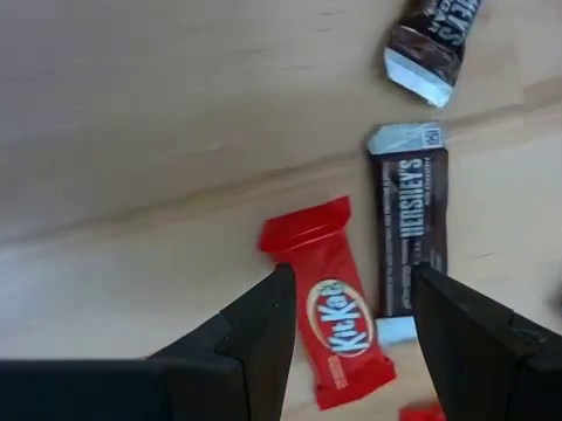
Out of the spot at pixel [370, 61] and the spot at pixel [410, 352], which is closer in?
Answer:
The spot at pixel [370, 61] sits closer.
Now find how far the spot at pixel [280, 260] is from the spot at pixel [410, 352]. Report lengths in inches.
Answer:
About 3.1 inches, straight-line.
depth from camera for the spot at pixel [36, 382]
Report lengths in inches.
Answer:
Estimated at 1.5 inches.
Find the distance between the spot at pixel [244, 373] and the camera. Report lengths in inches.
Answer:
The spot at pixel [244, 373] sits about 2.3 inches away.
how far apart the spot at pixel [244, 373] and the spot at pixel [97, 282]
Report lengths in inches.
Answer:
Somewhere around 4.1 inches.
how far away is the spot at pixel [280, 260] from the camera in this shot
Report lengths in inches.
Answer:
Roughly 5.6 inches from the viewpoint.
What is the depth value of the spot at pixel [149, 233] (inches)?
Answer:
About 5.6 inches.
